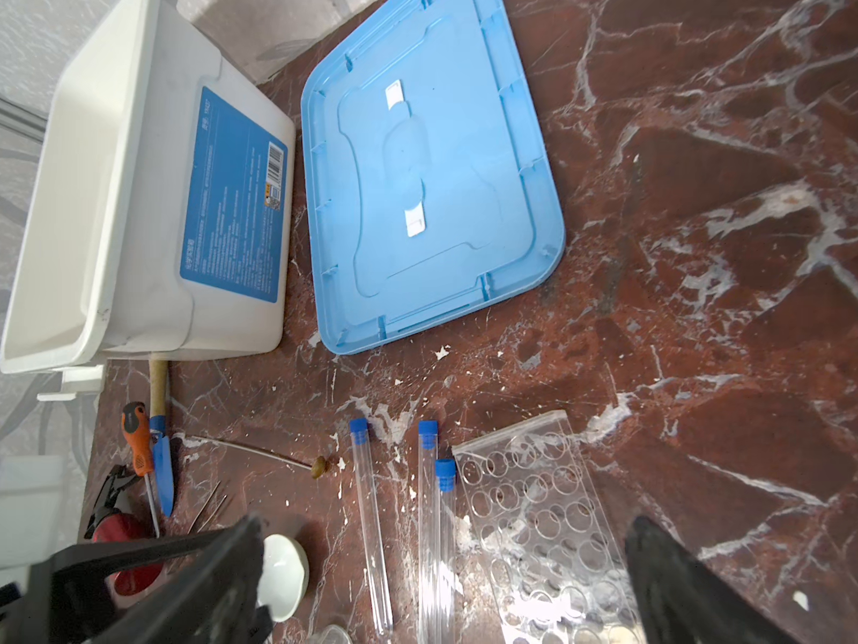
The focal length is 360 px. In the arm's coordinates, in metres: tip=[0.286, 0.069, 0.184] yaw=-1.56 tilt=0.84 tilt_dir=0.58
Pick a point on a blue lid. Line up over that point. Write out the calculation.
Blue lid: at (433, 206)
Spot straight below the gripper: (570, 456)
Error right in the image ≈ -0.103 m
Error up in the image ≈ 0.196 m
Image right, in the arm's axes = (cos(yaw), sin(yaw)) = (cos(-1.56), sin(-1.56)) = (0.011, -1.000)
Image up, in the arm's axes = (-sin(yaw), cos(yaw)) = (1.000, 0.011)
Move = error right × image right + error up × image up = -0.103 × (0.011, -1.000) + 0.196 × (1.000, 0.011) = (0.195, 0.105) m
Target = tip + move = (0.286, 0.069) + (0.195, 0.105) = (0.481, 0.174) m
Distance to move = √(0.195² + 0.105²) = 0.221 m
Lined up to begin with (within 0.02 m)? 0.221 ≥ 0.02, so no
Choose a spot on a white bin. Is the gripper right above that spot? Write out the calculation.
White bin: at (154, 253)
Spot straight below the gripper: (570, 456)
Error right in the image ≈ -0.287 m
Error up in the image ≈ 0.146 m
Image right, in the arm's axes = (cos(yaw), sin(yaw)) = (cos(-1.56), sin(-1.56)) = (0.011, -1.000)
Image up, in the arm's axes = (-sin(yaw), cos(yaw)) = (1.000, 0.011)
Move = error right × image right + error up × image up = -0.287 × (0.011, -1.000) + 0.146 × (1.000, 0.011) = (0.143, 0.289) m
Target = tip + move = (0.286, 0.069) + (0.143, 0.289) = (0.429, 0.358) m
Distance to move = √(0.143² + 0.289²) = 0.322 m
Lined up (within 0.02 m)? 0.322 ≥ 0.02, so no
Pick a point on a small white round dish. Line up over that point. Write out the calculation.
Small white round dish: at (283, 578)
Spot straight below the gripper: (570, 456)
Error right in the image ≈ -0.263 m
Error up in the image ≈ -0.115 m
Image right, in the arm's axes = (cos(yaw), sin(yaw)) = (cos(-1.56), sin(-1.56)) = (0.011, -1.000)
Image up, in the arm's axes = (-sin(yaw), cos(yaw)) = (1.000, 0.011)
Move = error right × image right + error up × image up = -0.263 × (0.011, -1.000) + (-0.115) × (1.000, 0.011) = (-0.118, 0.262) m
Target = tip + move = (0.286, 0.069) + (-0.118, 0.262) = (0.168, 0.331) m
Distance to move = √((-0.118)² + 0.262²) = 0.287 m
Lined up to begin with (within 0.02 m)? 0.287 ≥ 0.02, so no
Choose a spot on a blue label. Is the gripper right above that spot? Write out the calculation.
Blue label: at (240, 159)
Spot straight below the gripper: (570, 456)
Error right in the image ≈ -0.295 m
Error up in the image ≈ 0.268 m
Image right, in the arm's axes = (cos(yaw), sin(yaw)) = (cos(-1.56), sin(-1.56)) = (0.011, -1.000)
Image up, in the arm's axes = (-sin(yaw), cos(yaw)) = (1.000, 0.011)
Move = error right × image right + error up × image up = -0.295 × (0.011, -1.000) + 0.268 × (1.000, 0.011) = (0.265, 0.298) m
Target = tip + move = (0.286, 0.069) + (0.265, 0.298) = (0.551, 0.367) m
Distance to move = √(0.265² + 0.298²) = 0.399 m
Lined up (within 0.02 m)? 0.399 ≥ 0.02, so no
